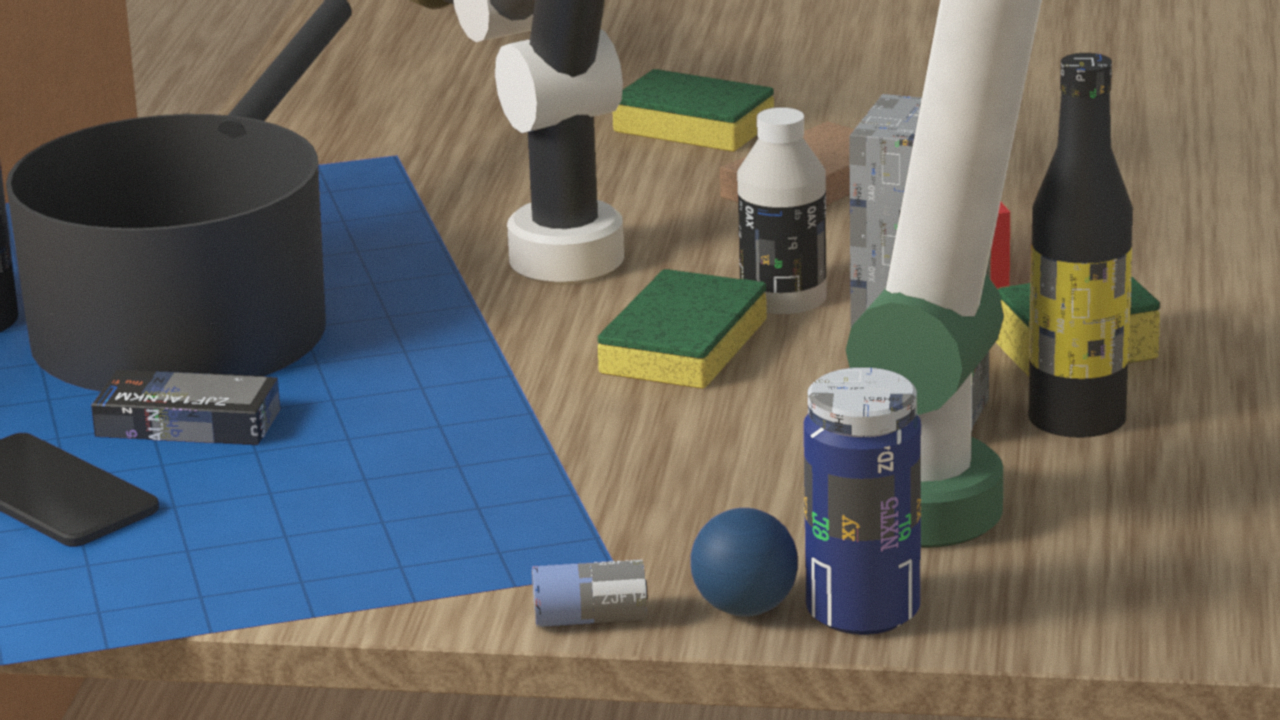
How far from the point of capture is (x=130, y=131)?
7.490ft

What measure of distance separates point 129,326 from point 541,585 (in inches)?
16.19

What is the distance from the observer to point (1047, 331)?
80.53 inches

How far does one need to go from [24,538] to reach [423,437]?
0.837 ft

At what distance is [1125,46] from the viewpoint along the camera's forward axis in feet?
8.799

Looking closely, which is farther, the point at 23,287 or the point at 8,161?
the point at 8,161

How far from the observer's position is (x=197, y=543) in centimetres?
197.7

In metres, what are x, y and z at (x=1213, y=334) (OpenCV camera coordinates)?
(0.369, -0.016, 2.193)

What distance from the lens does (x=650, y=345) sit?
2143 mm

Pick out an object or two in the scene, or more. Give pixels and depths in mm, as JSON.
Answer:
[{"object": "jar", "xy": [862, 501], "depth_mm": 1816}]

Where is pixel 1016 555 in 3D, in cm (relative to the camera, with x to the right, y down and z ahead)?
(21.3, 11.1, 193.4)

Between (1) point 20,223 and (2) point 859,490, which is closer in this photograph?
(2) point 859,490

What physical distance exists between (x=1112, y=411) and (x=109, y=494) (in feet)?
1.980

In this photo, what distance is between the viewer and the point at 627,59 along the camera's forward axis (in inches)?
105.93

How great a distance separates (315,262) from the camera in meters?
2.202

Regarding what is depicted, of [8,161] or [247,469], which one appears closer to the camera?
[247,469]

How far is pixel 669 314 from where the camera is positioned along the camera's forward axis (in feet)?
7.159

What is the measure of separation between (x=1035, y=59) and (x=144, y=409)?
877 millimetres
